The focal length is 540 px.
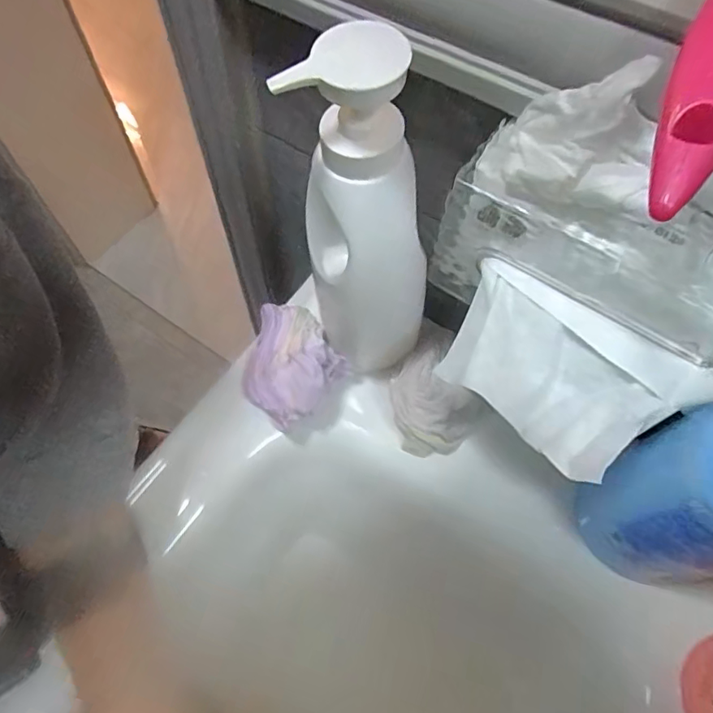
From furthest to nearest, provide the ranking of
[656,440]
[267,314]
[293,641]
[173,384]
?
1. [173,384]
2. [293,641]
3. [267,314]
4. [656,440]

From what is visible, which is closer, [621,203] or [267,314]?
[621,203]

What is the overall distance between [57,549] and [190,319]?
1.39m

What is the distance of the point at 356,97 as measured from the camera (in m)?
0.24

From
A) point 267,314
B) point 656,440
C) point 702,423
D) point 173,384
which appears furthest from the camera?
point 173,384

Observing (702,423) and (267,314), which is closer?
(702,423)

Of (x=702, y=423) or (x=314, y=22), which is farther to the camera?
(x=314, y=22)

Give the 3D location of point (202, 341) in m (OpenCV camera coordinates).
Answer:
(-0.415, -0.042, 1.424)

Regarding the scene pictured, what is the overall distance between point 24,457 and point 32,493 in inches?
0.95

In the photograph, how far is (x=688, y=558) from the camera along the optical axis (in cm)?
34.1

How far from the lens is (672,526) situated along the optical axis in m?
0.33

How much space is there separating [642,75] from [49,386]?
13.65 inches

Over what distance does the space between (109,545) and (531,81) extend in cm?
38.5

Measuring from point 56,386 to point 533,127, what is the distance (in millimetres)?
308

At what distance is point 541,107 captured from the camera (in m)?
0.28

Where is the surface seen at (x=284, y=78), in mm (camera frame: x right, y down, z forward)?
(-34, -131, 242)

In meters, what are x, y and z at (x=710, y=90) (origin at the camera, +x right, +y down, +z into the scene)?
(0.126, -0.095, 0.193)

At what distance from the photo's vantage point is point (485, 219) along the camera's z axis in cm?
31.5

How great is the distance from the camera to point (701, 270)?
28.3cm

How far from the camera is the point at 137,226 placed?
1635 millimetres

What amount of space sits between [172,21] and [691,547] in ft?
1.77

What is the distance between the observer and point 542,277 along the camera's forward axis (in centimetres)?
31.8

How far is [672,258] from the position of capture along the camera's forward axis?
11.35 inches
